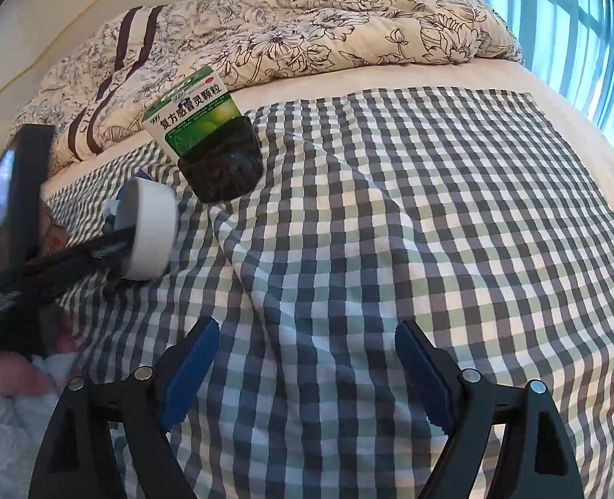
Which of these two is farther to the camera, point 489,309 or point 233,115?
point 233,115

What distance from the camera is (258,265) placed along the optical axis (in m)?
0.163

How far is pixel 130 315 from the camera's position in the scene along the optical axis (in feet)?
0.550

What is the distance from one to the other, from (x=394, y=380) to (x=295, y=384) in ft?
0.160

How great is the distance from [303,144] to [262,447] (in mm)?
223

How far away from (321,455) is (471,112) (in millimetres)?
327

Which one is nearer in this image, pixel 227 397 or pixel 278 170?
pixel 227 397

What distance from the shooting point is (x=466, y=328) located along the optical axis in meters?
0.115

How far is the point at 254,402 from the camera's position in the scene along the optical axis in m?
0.121

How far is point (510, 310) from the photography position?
0.367 feet

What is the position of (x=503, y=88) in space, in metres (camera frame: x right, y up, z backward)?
(0.287, 0.235, -0.246)

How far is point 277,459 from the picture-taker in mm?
99

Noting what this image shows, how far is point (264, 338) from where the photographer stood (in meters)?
0.141

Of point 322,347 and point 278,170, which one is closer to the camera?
point 322,347

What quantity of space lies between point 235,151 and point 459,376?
20.5cm

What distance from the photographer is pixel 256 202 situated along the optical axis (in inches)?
7.86

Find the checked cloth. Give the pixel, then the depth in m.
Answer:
(393, 219), 0.163 m

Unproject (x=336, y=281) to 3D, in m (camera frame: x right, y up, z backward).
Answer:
(0.017, -0.018, -0.151)
